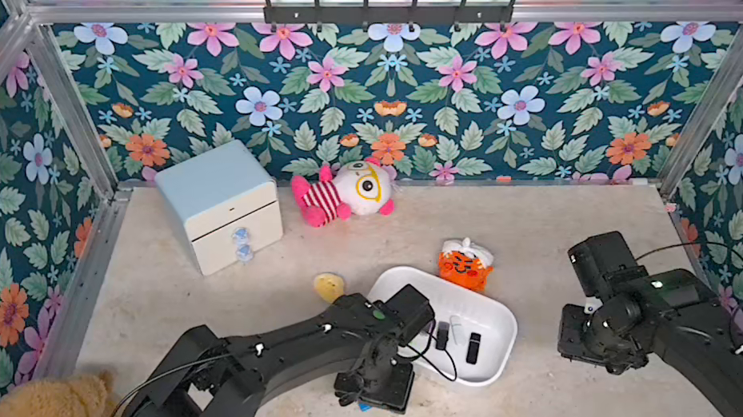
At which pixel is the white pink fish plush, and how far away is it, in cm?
(342, 191), 112.6 cm
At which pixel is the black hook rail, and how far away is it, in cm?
(317, 13), 93.8 cm
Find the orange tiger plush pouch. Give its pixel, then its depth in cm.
(467, 263), 103.4 cm
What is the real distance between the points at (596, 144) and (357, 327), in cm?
78.5
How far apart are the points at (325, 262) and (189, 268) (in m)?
0.251
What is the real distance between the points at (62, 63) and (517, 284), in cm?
91.2
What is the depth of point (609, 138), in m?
1.183
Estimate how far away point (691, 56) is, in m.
1.037
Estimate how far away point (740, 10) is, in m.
0.950
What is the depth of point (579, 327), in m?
0.757
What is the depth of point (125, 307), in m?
1.043
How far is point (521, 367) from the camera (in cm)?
95.7
